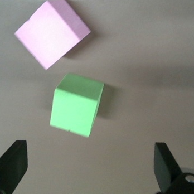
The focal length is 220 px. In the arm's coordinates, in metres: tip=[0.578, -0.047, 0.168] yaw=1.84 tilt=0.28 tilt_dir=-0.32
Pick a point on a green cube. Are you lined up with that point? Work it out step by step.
Green cube: at (75, 103)
Going straight down, the gripper lands at: (116, 76)
Error right in the picture ≈ -0.048 m
Error up in the picture ≈ -0.020 m
Picture right, in the arm's axes = (cos(yaw), sin(yaw)) = (cos(1.84), sin(1.84)) = (-0.266, 0.964)
Picture up, in the arm's axes = (-sin(yaw), cos(yaw)) = (-0.964, -0.266)
Move = error right × picture right + error up × picture up = -0.048 × (-0.266, 0.964) + (-0.020) × (-0.964, -0.266) = (0.032, -0.041) m
Target = tip + move = (0.578, -0.047) + (0.032, -0.041) = (0.610, -0.088) m
Distance to move = √(0.032² + (-0.041)²) = 0.052 m
Lined up (within 0.02 m)? 0.052 ≥ 0.02, so no
